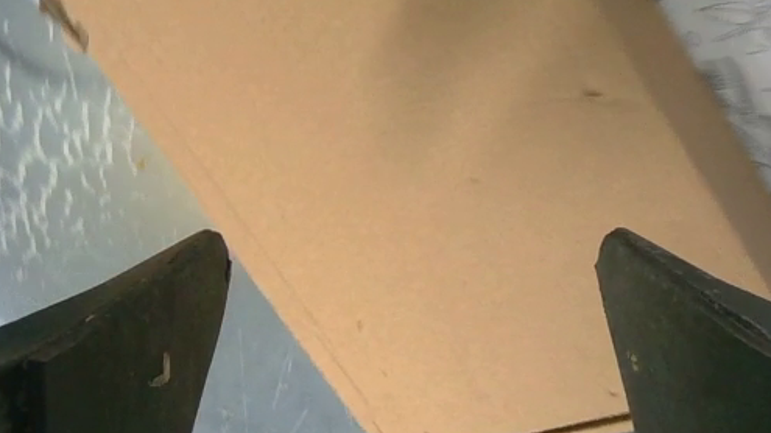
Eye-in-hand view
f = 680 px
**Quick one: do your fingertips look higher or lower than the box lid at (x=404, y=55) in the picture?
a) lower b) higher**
a)

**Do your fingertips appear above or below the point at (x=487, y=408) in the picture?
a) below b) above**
b)

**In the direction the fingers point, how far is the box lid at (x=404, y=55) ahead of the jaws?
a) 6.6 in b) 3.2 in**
b)

